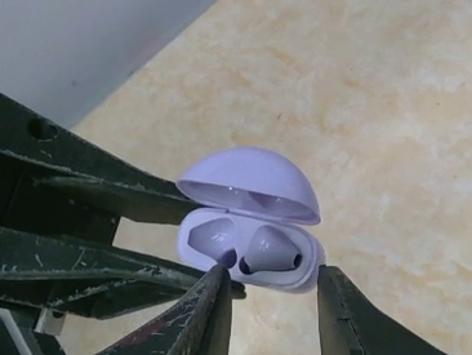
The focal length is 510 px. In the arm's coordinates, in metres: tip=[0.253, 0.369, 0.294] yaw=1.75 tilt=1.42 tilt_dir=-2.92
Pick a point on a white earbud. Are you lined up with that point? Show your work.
White earbud: at (271, 252)
Going straight down, the gripper lands at: (279, 277)
Gap right in the picture ≈ -0.002 m
Gap up in the picture ≈ 0.006 m
Picture right, in the arm's axes = (cos(yaw), sin(yaw)) = (cos(1.75), sin(1.75)) = (-0.178, 0.984)
Picture up, in the arm's axes = (-sin(yaw), cos(yaw)) = (-0.984, -0.178)
Move = gap right × picture right + gap up × picture up = -0.002 × (-0.178, 0.984) + 0.006 × (-0.984, -0.178) = (-0.006, -0.003) m
Goal = tip + move = (0.253, 0.369) + (-0.006, -0.003) = (0.247, 0.366) m
Distance to move = √((-0.006)² + (-0.003)²) = 0.007 m
Lined up (within 0.02 m)? 0.007 < 0.02, so yes
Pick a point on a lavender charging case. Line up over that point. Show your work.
Lavender charging case: at (257, 195)
Going straight down, the gripper lands at: (279, 277)
Gap right in the picture ≈ -0.003 m
Gap up in the picture ≈ 0.020 m
Picture right, in the arm's axes = (cos(yaw), sin(yaw)) = (cos(1.75), sin(1.75)) = (-0.178, 0.984)
Picture up, in the arm's axes = (-sin(yaw), cos(yaw)) = (-0.984, -0.178)
Move = gap right × picture right + gap up × picture up = -0.003 × (-0.178, 0.984) + 0.020 × (-0.984, -0.178) = (-0.019, -0.007) m
Goal = tip + move = (0.253, 0.369) + (-0.019, -0.007) = (0.234, 0.362) m
Distance to move = √((-0.019)² + (-0.007)²) = 0.02025 m
Lined up to begin with (within 0.02 m)? 0.02025 ≥ 0.02, so no
